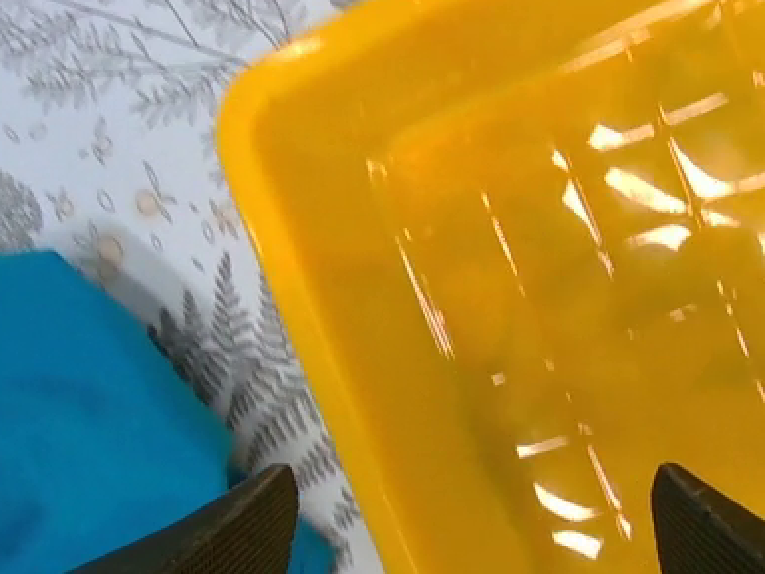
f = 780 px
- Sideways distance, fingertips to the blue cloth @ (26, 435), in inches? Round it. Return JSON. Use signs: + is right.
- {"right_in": -5}
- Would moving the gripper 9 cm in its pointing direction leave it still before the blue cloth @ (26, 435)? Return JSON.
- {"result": false}
